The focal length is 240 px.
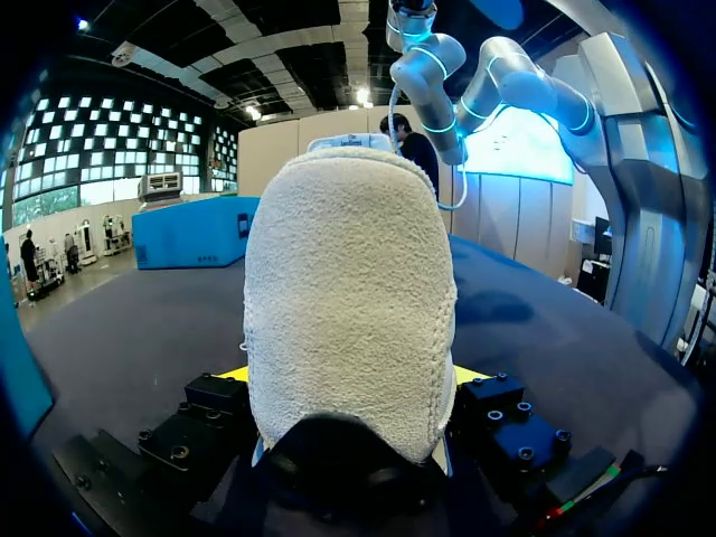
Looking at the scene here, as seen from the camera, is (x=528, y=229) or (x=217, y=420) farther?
(x=528, y=229)

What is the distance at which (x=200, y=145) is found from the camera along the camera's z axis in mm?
5017

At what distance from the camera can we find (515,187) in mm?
1905

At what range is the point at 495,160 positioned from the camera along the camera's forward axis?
1596 mm

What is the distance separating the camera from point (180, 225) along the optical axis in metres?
0.390

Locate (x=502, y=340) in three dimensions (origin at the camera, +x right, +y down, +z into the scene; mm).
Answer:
(135, 61, 181)

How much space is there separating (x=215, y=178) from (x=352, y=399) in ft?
24.506

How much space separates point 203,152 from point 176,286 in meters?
7.283

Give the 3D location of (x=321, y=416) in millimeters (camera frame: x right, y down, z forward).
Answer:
(-8, 34, 48)

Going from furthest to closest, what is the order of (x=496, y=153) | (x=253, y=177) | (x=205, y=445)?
(x=253, y=177) → (x=496, y=153) → (x=205, y=445)

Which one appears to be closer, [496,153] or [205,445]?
[205,445]

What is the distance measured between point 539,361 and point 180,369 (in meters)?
0.290

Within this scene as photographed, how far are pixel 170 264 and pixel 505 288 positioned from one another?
653 mm

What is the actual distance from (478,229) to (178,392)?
248.9 cm

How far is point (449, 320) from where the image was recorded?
58mm

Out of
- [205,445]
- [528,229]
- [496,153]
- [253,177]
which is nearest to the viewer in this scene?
[205,445]

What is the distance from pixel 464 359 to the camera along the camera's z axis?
0.162 m

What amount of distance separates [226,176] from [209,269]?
696.1cm

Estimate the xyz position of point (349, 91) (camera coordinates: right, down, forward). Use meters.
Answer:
(-0.164, -4.805, 4.862)

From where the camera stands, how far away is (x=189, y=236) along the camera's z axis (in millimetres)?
400

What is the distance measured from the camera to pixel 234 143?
5.640 metres

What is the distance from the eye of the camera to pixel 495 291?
29.7 centimetres

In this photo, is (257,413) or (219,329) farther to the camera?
(219,329)
